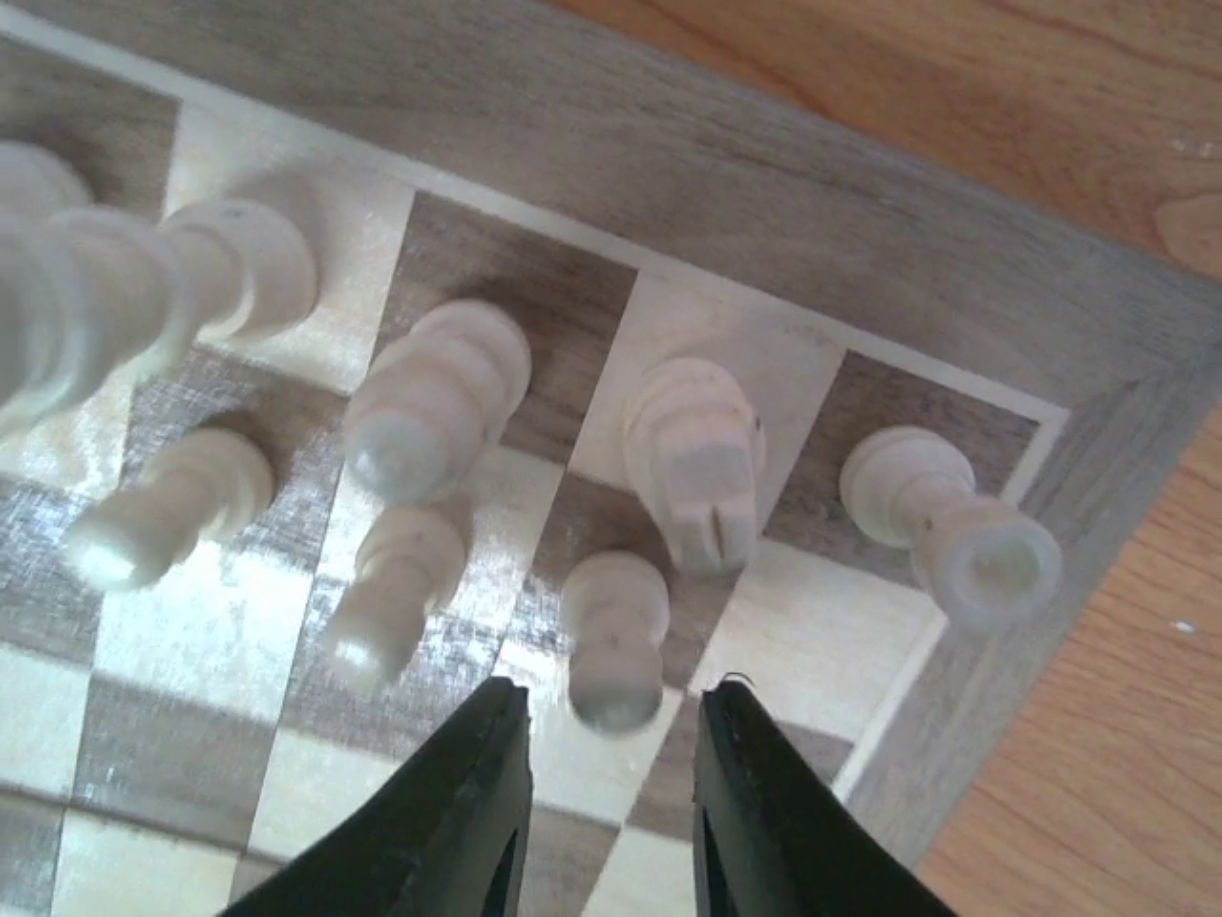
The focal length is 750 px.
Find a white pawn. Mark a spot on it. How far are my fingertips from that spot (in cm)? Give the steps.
Where the fingertips would meet: at (620, 722), depth ≈ 9.5 cm
White pawn: at (210, 482), depth ≈ 9.8 cm
Forward = object depth − fingertip depth = 9.8 − 9.5 = 0.3 cm
Right of the fingertips ≈ -5.4 cm
Down from the fingertips ≈ -3.1 cm
Straight-line distance = √(forward² + right² + down²) = √(0.3² + (-5.4)² + (-3.1)²) = 6.2 cm
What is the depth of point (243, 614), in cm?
11.7
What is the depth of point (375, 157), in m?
0.095
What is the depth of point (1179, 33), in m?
0.111
